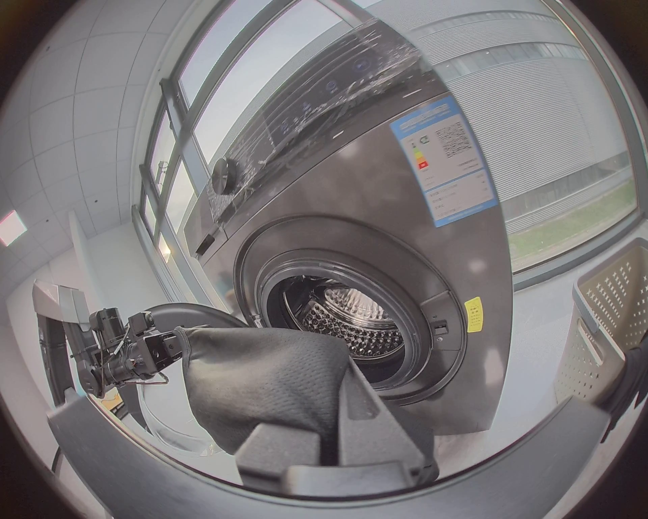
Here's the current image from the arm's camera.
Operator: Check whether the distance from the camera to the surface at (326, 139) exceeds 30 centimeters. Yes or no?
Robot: no
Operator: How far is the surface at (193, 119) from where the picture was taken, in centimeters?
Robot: about 105.1 centimeters
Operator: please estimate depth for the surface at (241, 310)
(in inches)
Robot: about 15.9 inches
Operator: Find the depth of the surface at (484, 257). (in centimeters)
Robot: about 14.3 centimeters
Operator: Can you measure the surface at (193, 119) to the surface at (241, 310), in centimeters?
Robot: about 177.0 centimeters
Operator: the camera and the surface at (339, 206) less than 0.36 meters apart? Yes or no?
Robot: yes
